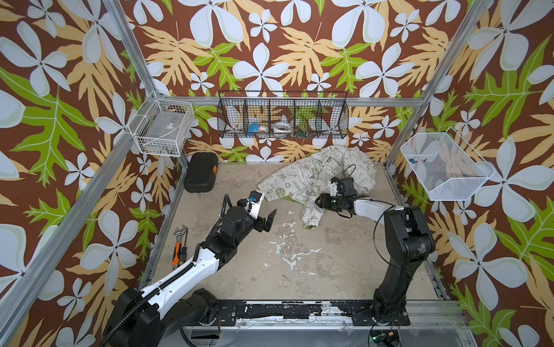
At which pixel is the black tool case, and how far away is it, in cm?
(202, 170), 114.4 cm
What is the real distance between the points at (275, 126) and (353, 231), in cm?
60.0
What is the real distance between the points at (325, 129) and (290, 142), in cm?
20.0
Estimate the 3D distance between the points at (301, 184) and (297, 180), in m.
0.030
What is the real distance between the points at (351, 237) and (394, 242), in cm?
43.2
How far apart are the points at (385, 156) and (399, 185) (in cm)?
19.0
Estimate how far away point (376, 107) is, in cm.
100.0
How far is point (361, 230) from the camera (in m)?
0.970
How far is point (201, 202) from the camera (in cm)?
107.2
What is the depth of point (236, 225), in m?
0.593
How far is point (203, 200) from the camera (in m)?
1.079
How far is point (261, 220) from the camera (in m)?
0.698
